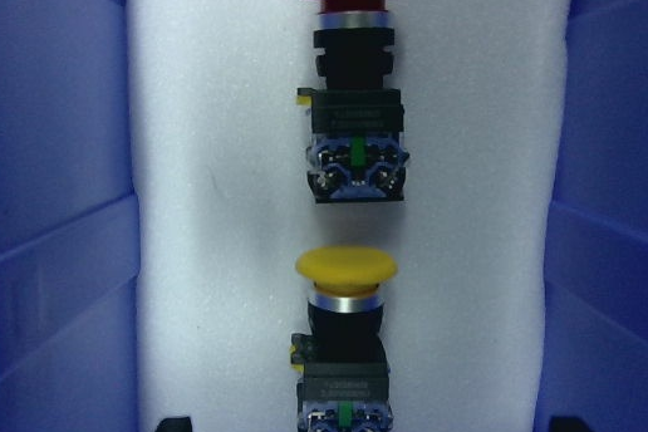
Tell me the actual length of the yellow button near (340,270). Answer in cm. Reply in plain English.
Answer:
Maybe 3.6 centimetres.
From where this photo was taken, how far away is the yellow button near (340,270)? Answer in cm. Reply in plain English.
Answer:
The camera is 21.0 centimetres from the yellow button near (340,270).
